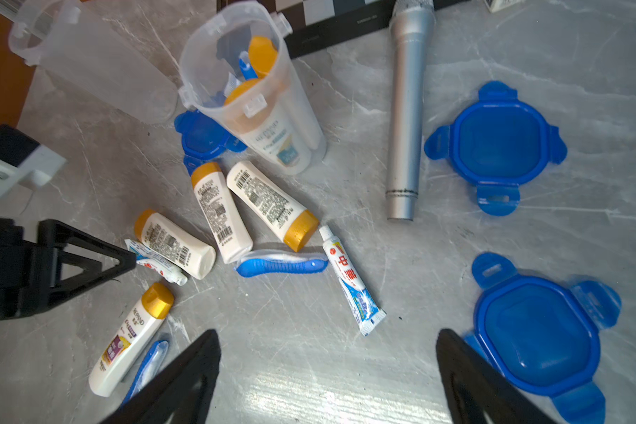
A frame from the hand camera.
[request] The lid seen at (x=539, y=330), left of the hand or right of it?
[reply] right
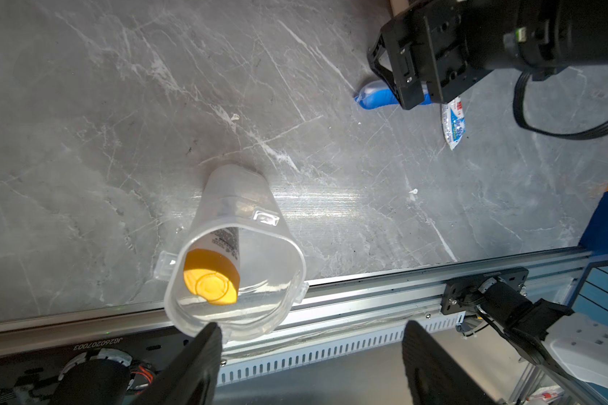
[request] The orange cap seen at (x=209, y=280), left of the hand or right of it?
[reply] left
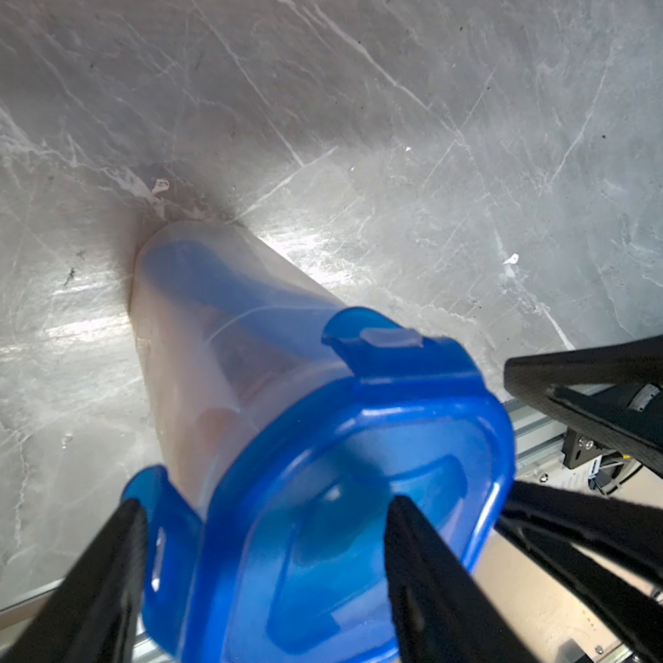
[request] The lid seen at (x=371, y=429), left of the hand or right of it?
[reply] right
